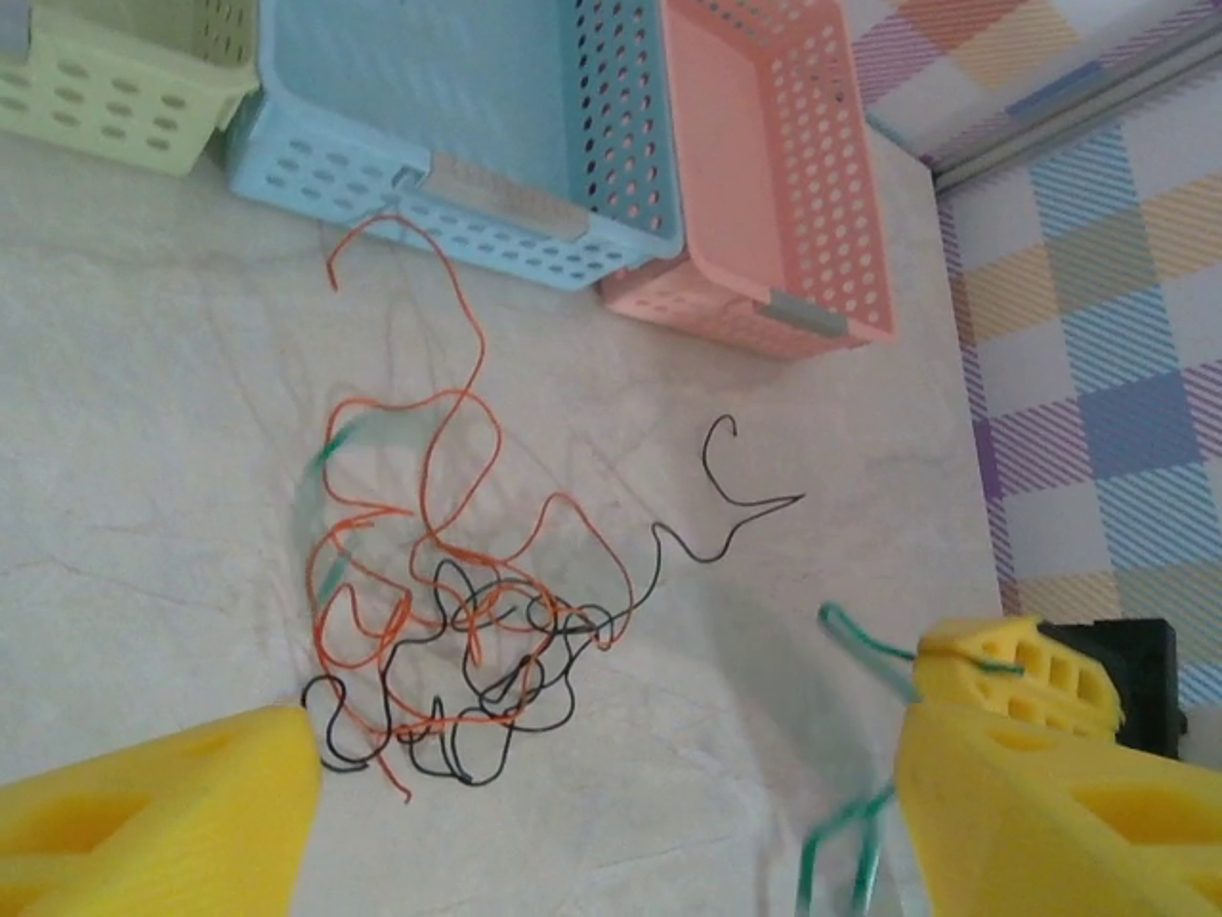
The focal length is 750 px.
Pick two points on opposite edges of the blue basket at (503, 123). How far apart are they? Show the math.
Real size ≈ 21.5 cm
Edge pixels: (230, 144), (673, 144)
Size in pixels = 673 - 230 = 443 px
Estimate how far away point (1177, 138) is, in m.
0.712
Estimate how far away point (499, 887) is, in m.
0.333
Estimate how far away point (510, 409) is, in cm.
39.5
